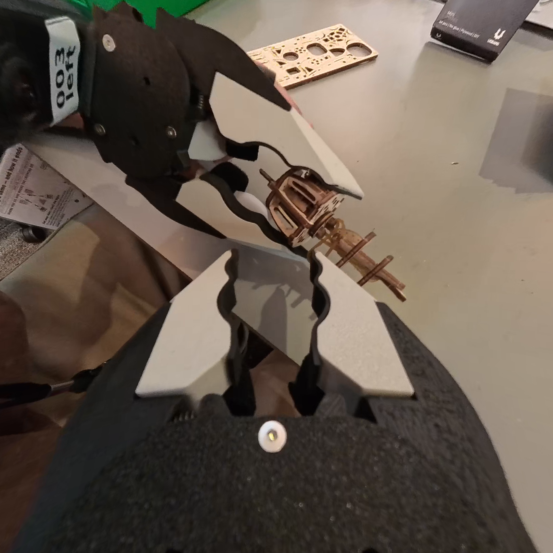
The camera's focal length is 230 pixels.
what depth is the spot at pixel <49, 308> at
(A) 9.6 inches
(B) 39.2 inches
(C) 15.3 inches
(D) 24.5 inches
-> (A)
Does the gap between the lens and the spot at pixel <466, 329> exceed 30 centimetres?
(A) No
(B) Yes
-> (A)
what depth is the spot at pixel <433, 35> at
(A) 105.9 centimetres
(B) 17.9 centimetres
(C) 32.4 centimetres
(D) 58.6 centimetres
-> (C)
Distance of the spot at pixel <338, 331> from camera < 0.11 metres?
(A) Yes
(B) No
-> (A)
